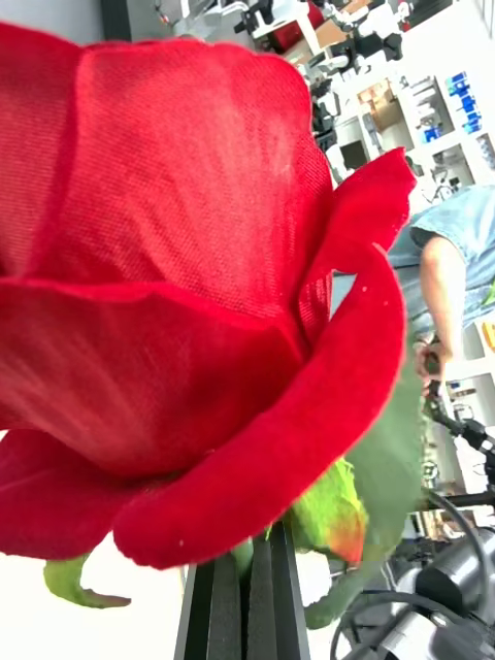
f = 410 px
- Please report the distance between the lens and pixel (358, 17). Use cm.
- 321.1 cm
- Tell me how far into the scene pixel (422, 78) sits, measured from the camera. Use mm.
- 5519 mm
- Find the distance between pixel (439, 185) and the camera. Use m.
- 5.437 m
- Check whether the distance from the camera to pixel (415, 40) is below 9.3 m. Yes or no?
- yes
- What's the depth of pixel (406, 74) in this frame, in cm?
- 567.9 cm
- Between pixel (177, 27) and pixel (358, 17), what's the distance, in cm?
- 173.8 cm
